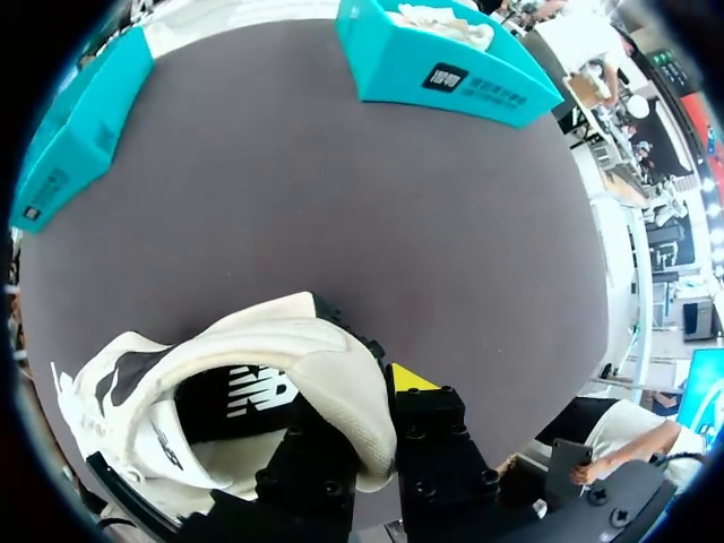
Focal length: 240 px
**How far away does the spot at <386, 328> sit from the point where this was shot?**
approx. 256 mm

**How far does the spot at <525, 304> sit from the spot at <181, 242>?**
approx. 476 mm

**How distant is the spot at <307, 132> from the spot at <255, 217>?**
approx. 125 mm

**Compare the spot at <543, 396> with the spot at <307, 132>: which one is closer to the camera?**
the spot at <307, 132>

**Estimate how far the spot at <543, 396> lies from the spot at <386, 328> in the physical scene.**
approx. 366 mm

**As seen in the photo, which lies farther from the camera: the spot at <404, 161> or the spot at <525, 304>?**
the spot at <525, 304>

